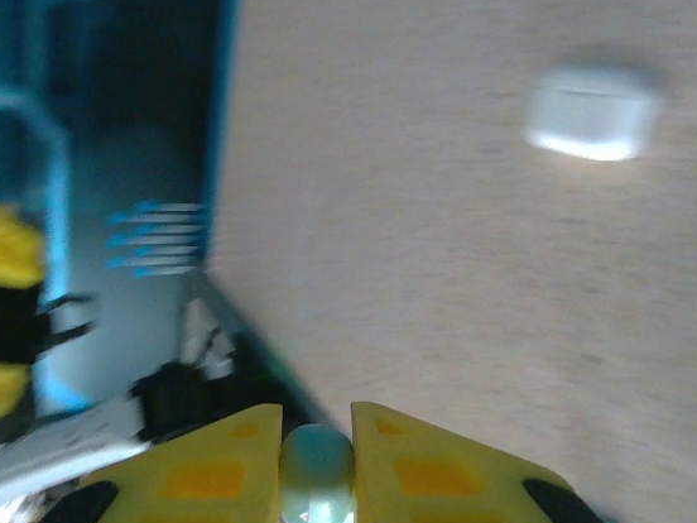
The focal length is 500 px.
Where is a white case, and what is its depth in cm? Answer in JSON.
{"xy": [592, 113], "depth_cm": 24.2}
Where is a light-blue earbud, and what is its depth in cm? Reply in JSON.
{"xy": [317, 481], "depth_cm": 8.6}
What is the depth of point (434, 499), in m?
0.061
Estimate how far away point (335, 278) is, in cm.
46.8
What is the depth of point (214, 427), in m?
0.079
